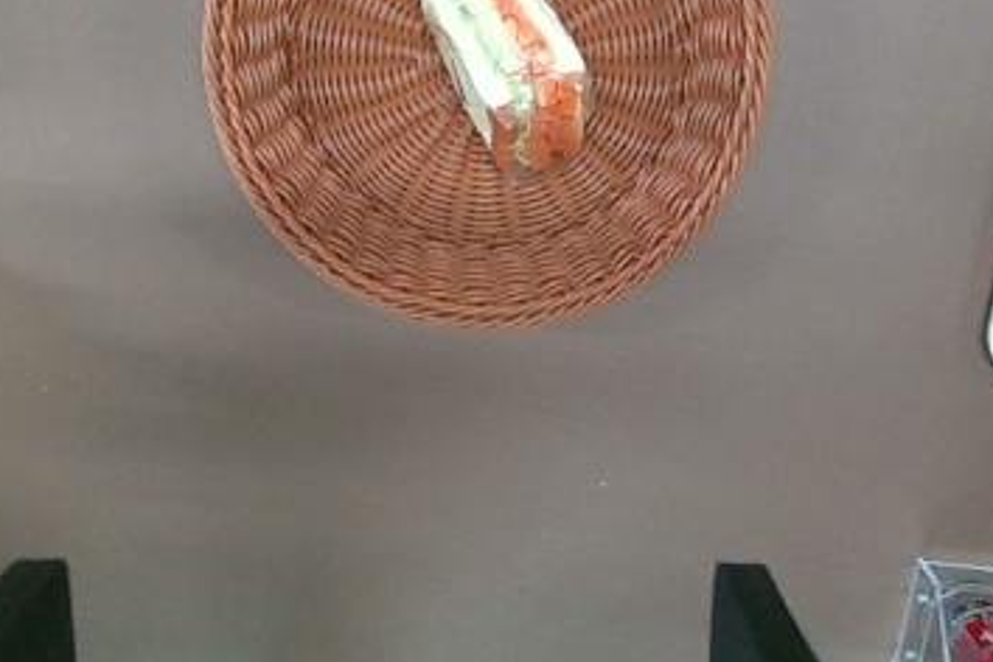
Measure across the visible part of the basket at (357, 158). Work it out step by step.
Physical span ≈ 29.0 cm
Opposite edges: (206, 40), (769, 40)
Span in pixels = 769 − 206 = 563 px
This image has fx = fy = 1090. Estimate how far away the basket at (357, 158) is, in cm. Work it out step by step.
Depth = focal length × physical span / span in pixels = 1090 × 29.0 / 563 = 56.1 cm
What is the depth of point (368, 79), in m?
0.608
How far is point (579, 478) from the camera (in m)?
0.677
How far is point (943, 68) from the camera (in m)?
0.612
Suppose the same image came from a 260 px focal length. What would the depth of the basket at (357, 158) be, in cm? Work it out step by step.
Depth = focal length × physical span / span in pixels = 260 × 29.0 / 563 = 13.4 cm
